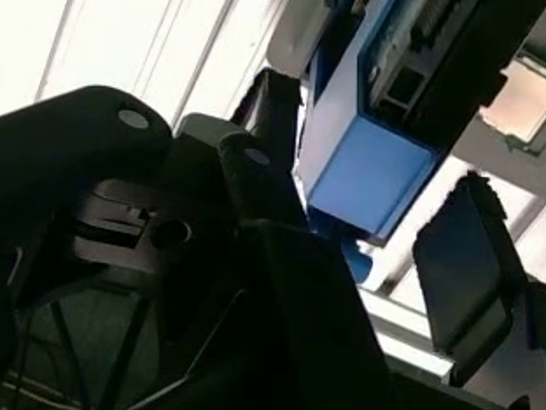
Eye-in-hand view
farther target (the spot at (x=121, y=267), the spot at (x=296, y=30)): the spot at (x=296, y=30)
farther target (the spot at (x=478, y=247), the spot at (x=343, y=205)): the spot at (x=343, y=205)
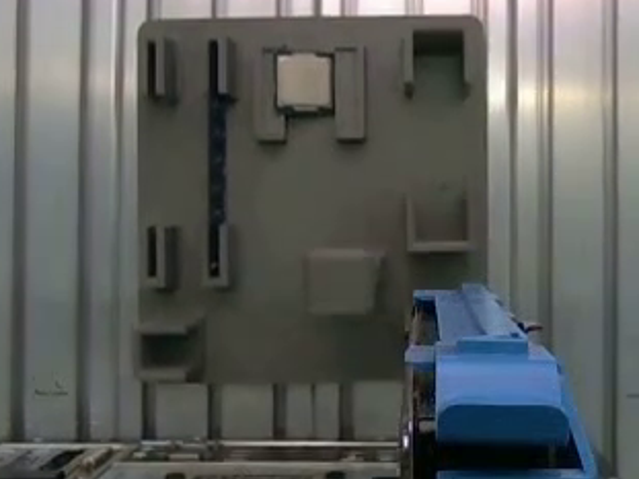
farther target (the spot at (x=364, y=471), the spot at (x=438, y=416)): the spot at (x=364, y=471)
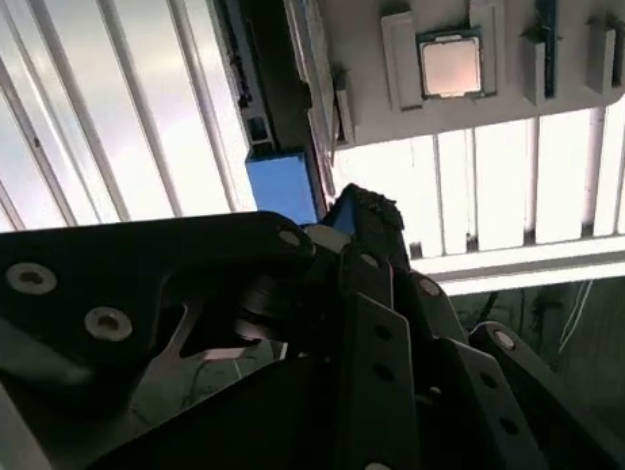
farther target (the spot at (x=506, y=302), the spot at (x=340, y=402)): the spot at (x=506, y=302)
